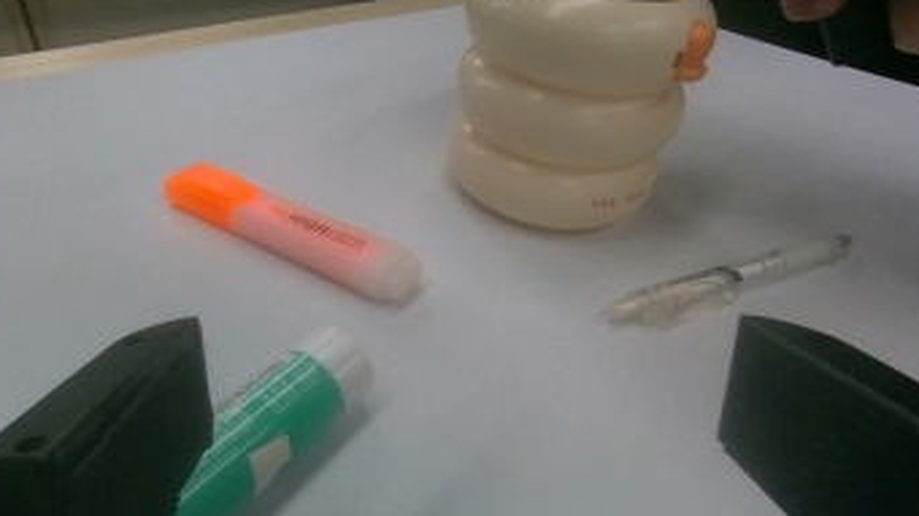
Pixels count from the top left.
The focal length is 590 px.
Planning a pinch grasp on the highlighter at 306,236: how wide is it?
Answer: My estimate is 23 mm.
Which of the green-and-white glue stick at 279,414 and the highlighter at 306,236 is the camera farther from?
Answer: Looks like the highlighter.
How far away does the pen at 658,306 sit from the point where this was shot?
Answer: Looks like 233 mm.
